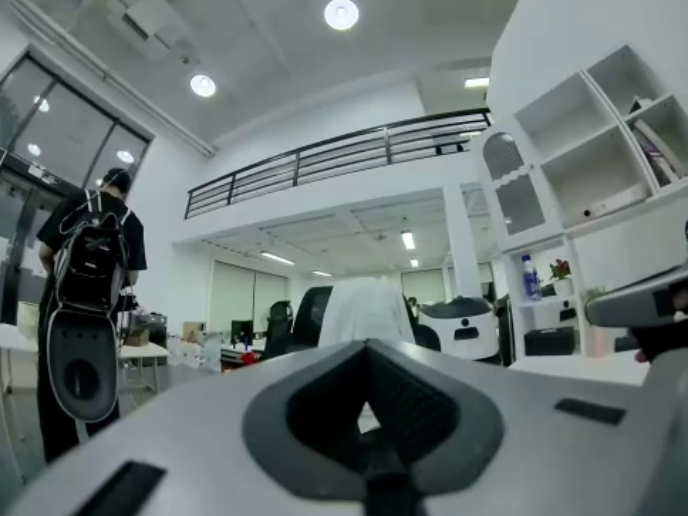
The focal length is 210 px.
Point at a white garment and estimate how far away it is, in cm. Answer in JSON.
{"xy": [366, 307], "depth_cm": 57.1}
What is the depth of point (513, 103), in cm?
198.5
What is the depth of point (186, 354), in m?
2.828
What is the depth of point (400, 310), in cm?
58.2
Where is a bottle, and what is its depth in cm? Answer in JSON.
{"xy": [529, 275], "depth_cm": 81.6}
